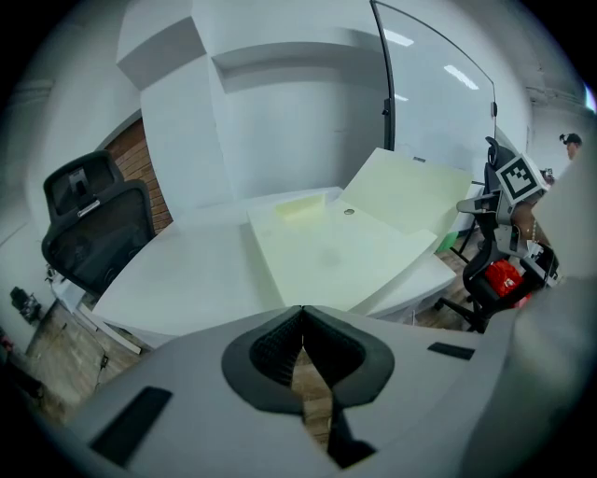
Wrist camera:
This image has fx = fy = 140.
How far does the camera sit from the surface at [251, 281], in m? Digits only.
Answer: 0.209
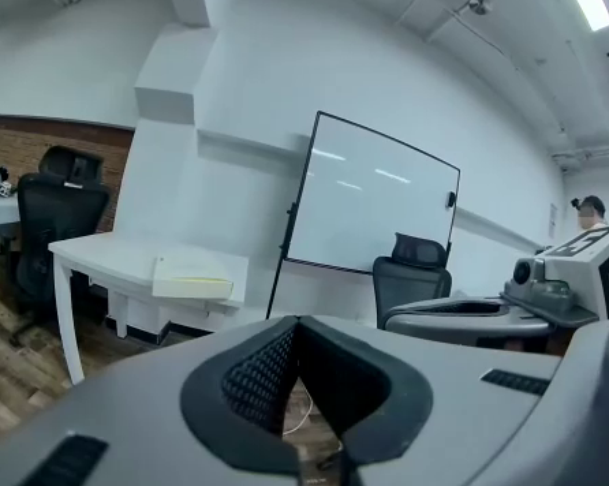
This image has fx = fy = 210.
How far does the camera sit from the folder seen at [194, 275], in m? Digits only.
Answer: 0.592
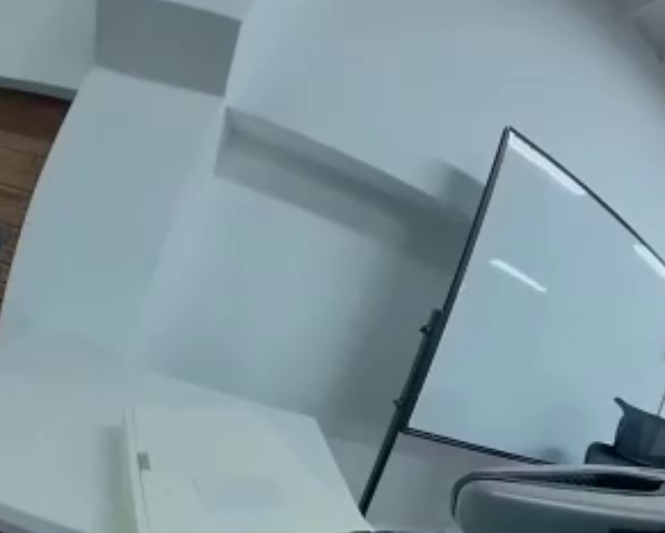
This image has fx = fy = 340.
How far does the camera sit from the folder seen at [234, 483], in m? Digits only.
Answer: 0.319
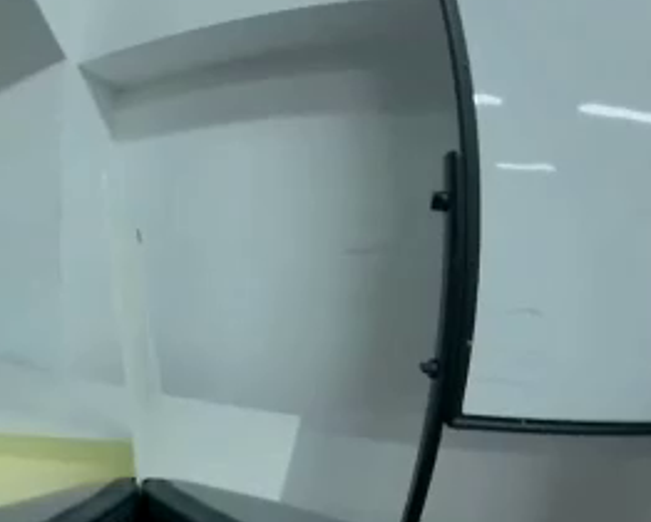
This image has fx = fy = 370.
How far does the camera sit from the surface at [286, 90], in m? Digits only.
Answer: 0.792
